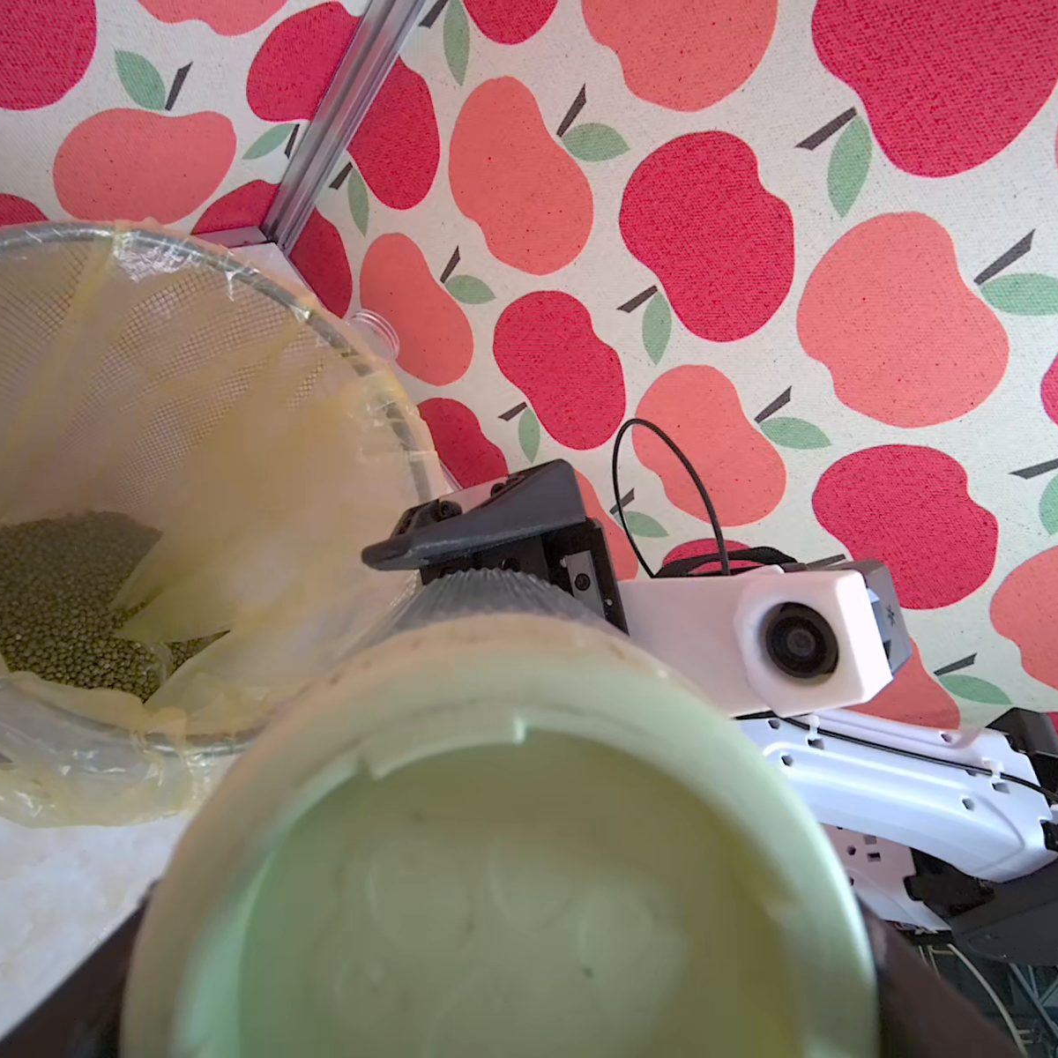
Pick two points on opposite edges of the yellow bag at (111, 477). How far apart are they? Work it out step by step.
Physical span ~ 23.6 cm
Edge pixels: (97, 225), (132, 821)
Span in pixels = sqrt((132 - 97)**2 + (821 - 225)**2) = 597 px
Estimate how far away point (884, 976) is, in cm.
6.5
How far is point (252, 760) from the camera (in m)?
0.06
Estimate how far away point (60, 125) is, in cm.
47.5
